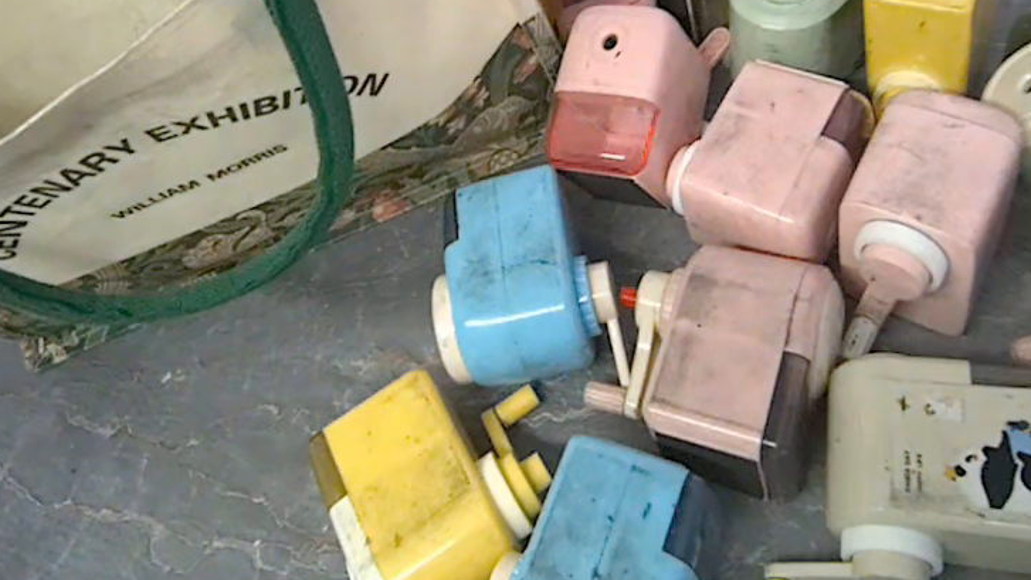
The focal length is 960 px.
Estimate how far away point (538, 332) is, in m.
0.410
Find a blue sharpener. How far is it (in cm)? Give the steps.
Position in the image: (512, 295)
Edge pixels: (494, 179), (538, 379)
Size in pixels = sqrt((538 - 494)**2 + (379 - 179)**2) = 205 px
Actual size ~ 8.9 cm
Distance = focal length * actual size / size in pixels = 960 * 8.9 / 205 = 41.7 cm
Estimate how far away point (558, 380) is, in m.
0.445
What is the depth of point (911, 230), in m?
0.363
